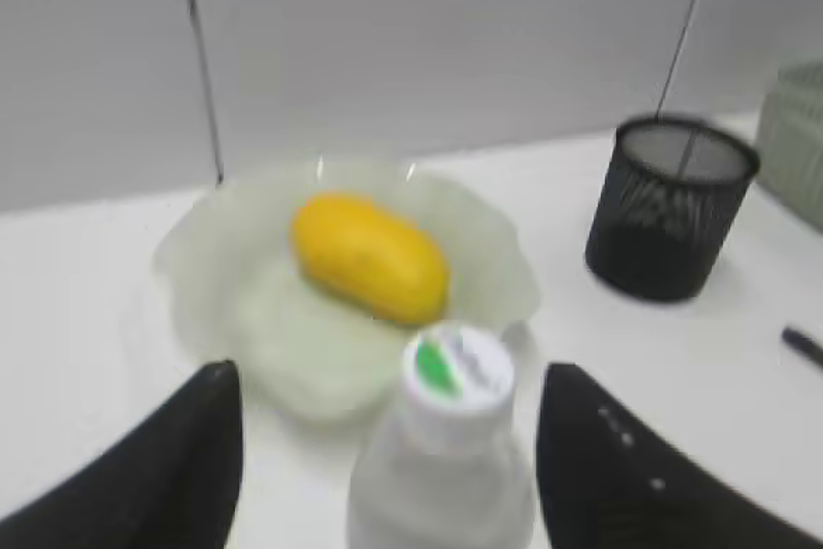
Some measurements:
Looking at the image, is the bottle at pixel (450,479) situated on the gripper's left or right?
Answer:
Right.
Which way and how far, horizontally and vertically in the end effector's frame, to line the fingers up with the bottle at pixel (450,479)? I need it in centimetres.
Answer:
Right by 1.8 cm / down by 5.5 cm.
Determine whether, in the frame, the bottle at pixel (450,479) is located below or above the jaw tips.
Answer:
Below.
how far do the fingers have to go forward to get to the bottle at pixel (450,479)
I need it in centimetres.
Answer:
About 4.7 cm.
